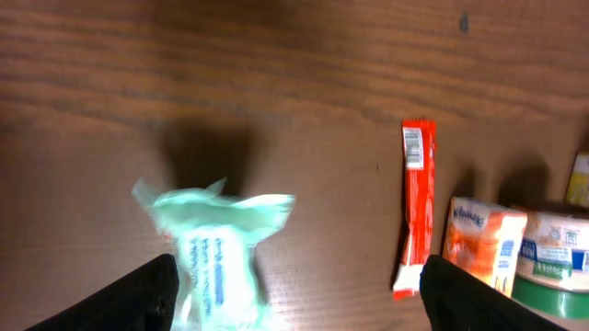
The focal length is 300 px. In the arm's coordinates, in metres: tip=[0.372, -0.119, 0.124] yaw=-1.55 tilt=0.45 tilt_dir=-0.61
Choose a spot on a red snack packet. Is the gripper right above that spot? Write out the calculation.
Red snack packet: at (418, 129)
Going straight down, the gripper lands at: (246, 193)
Gap right in the picture ~ 0.143 m
Gap up in the picture ~ 0.050 m
Picture right, in the arm's axes = (cos(yaw), sin(yaw)) = (cos(-1.55), sin(-1.55)) = (0.021, -1.000)
Picture up, in the arm's axes = (-sin(yaw), cos(yaw)) = (1.000, 0.021)
Move = gap right * picture right + gap up * picture up = 0.143 * (0.021, -1.000) + 0.050 * (1.000, 0.021) = (0.053, -0.142) m
New position = tip + move = (0.372, -0.119) + (0.053, -0.142) = (0.425, -0.261) m
Length of the move = sqrt(0.053**2 + (-0.142)**2) = 0.152 m
Lined up (within 0.02 m)? 0.152 >= 0.02, so no
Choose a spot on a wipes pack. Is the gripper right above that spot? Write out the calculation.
Wipes pack: at (215, 225)
Going straight down, the gripper lands at: (246, 193)
Gap right in the picture ~ -0.023 m
Gap up in the picture ~ 0.001 m
Picture right, in the arm's axes = (cos(yaw), sin(yaw)) = (cos(-1.55), sin(-1.55)) = (0.021, -1.000)
Picture up, in the arm's axes = (-sin(yaw), cos(yaw)) = (1.000, 0.021)
Move = gap right * picture right + gap up * picture up = -0.023 * (0.021, -1.000) + 0.001 * (1.000, 0.021) = (0.001, 0.023) m
New position = tip + move = (0.372, -0.119) + (0.001, 0.023) = (0.373, -0.096) m
Length of the move = sqrt(0.001**2 + 0.023**2) = 0.023 m
Lined up (within 0.02 m)? 0.023 >= 0.02, so no
